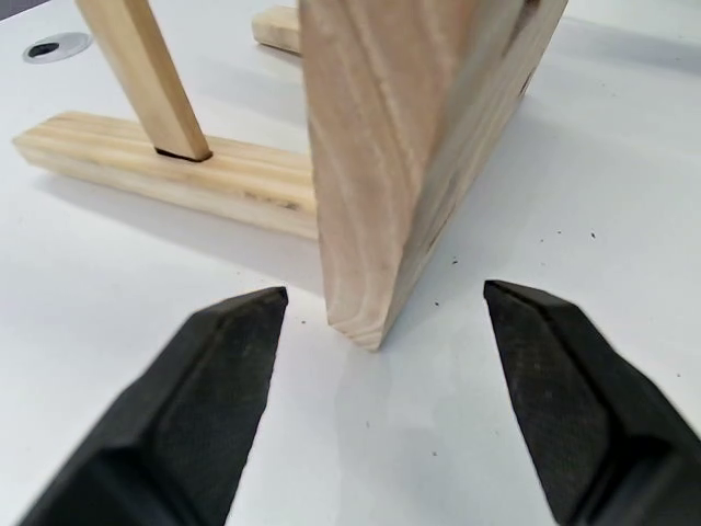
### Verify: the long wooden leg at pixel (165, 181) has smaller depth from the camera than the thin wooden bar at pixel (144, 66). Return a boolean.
false

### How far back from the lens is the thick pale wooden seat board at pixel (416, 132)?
6.2 cm

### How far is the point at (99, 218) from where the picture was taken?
18.1 cm

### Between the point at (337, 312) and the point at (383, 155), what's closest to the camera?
the point at (383, 155)

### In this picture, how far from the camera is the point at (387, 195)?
7.7 cm

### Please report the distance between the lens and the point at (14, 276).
16.0 cm

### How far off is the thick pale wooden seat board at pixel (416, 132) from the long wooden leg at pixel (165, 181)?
15.4 cm

